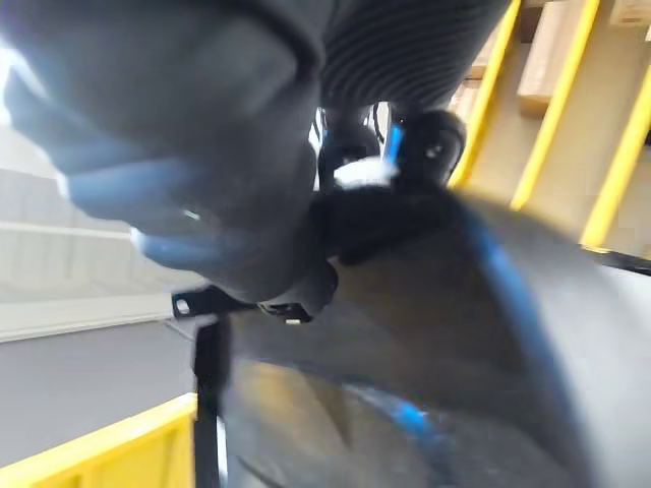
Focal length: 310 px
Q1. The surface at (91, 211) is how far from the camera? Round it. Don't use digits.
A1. three inches

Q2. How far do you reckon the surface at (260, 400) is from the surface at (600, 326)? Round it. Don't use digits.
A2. seven inches

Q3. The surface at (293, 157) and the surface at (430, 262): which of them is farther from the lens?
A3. the surface at (430, 262)

